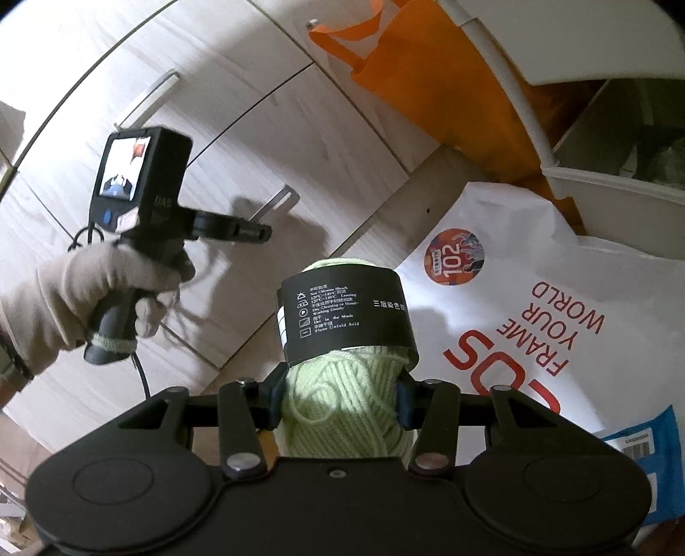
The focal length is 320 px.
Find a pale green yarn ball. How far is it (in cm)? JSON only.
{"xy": [338, 400], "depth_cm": 10.1}
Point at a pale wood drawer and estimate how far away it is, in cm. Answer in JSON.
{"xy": [229, 54], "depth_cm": 29.5}
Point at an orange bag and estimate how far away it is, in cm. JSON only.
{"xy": [424, 66], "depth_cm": 30.2}
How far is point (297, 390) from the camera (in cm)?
10.5
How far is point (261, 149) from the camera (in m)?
0.344
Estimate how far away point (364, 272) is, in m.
0.120
